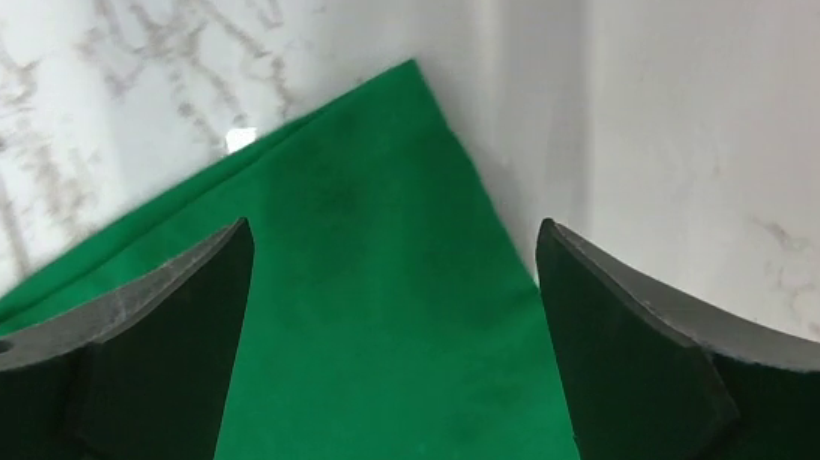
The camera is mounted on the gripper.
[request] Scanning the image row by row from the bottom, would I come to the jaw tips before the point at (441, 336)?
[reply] no
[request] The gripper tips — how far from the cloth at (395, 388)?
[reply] 0.055 m
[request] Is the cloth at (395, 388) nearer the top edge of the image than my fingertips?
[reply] no
